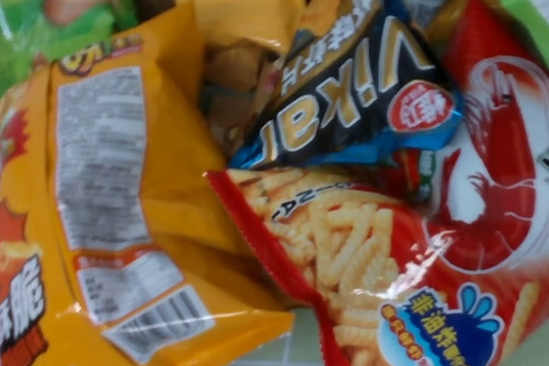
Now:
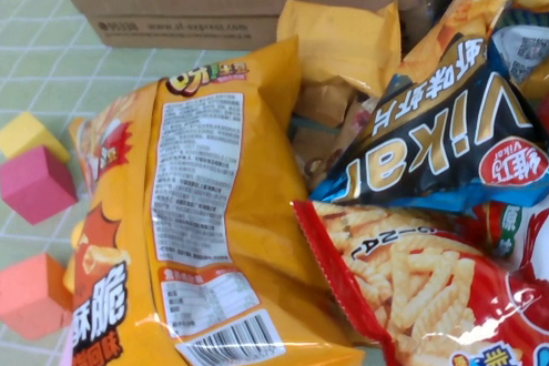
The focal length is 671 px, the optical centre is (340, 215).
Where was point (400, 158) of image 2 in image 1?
[312, 114]
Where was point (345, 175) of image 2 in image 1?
[260, 139]
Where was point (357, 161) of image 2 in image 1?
[270, 123]
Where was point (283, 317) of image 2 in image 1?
[209, 290]
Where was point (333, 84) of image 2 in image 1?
[241, 47]
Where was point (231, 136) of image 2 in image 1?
[133, 113]
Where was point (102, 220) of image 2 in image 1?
[8, 214]
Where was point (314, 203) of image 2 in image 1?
[229, 171]
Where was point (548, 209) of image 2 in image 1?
[458, 149]
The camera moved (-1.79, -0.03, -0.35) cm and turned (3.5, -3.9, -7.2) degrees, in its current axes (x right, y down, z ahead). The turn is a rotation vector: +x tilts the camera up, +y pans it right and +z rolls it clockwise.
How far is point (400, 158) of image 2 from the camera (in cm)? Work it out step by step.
Same point in image 1: (312, 114)
Lens distortion: small
Corrected for the turn = (312, 114) rotated by (-3.5, 3.9, 7.2) degrees = (368, 156)
Shift in x = 368 - 400 = -32 px
Pixels from centre = 368 - 340 = 28 px
Depth = (focal length · move right - pixels from centre · move ahead) / shift = (671 · (-1.79) - 28 · (-0.35)) / (-32) = (-1201.09 - (-9.8)) / (-32) = -1191.29 / (-32) = 37.2 cm
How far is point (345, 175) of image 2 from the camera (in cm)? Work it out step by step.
Same point in image 1: (260, 139)
Lens distortion: small
Corrected for the turn = (260, 139) rotated by (-3.5, 3.9, 7.2) degrees = (314, 174)
Shift in x = 314 - 345 = -31 px
Pixels from centre = 314 - 340 = -26 px
Depth = (focal length · move right - pixels from centre · move ahead) / shift = (671 · (-1.79) - (-26) · (-0.35)) / (-31) = (-1201.09 - 9.1) / (-31) = -1210.19 / (-31) = 39.0 cm
